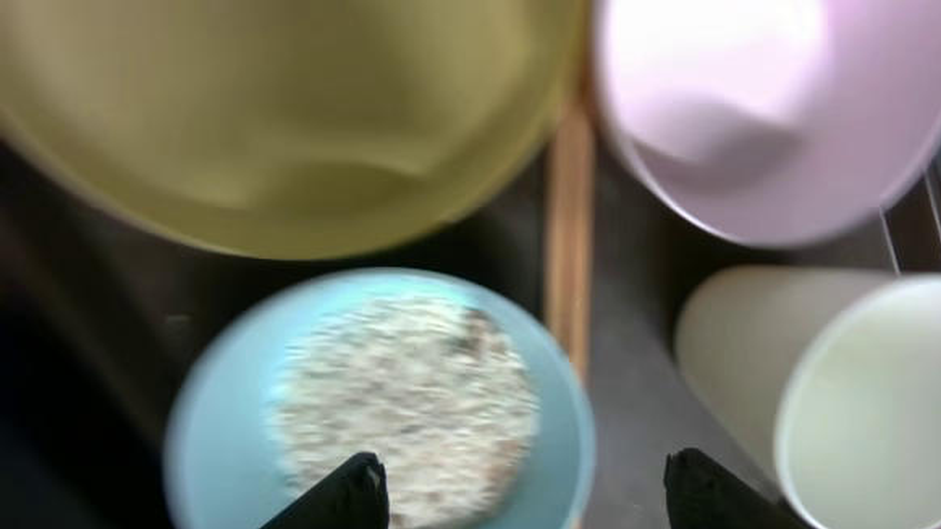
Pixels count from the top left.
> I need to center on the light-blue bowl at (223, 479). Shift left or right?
left
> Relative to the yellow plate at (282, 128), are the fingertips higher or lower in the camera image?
lower
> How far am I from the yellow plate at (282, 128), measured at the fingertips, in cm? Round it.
14 centimeters
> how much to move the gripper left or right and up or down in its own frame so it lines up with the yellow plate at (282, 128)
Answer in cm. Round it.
8 centimeters to the left / 4 centimeters up
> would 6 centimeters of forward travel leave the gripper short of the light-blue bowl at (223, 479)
no
